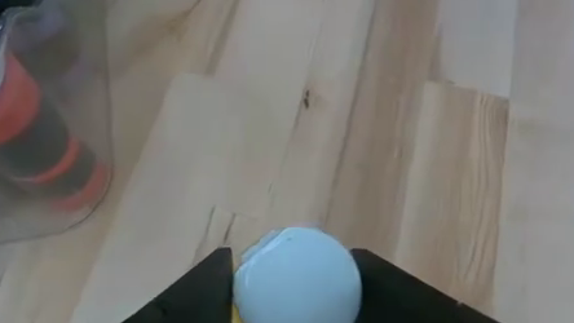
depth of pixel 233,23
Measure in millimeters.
about 246 millimeters

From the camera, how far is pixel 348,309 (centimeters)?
about 8.6 centimeters

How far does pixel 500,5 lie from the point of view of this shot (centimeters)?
about 25.6 centimeters

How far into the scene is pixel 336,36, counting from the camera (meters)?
about 0.243 meters

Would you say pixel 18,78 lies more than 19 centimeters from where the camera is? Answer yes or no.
no

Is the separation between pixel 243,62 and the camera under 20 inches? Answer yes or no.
yes

